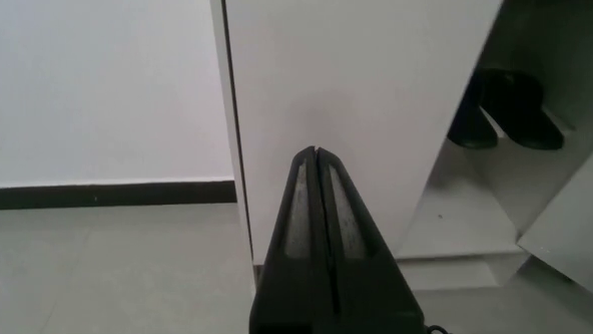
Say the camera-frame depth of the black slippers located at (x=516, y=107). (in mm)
563mm
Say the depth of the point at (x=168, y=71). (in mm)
659mm
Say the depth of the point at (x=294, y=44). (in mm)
333mm
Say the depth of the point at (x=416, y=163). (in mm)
461mm
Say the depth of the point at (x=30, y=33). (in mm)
594mm
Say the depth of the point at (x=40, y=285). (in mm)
726mm
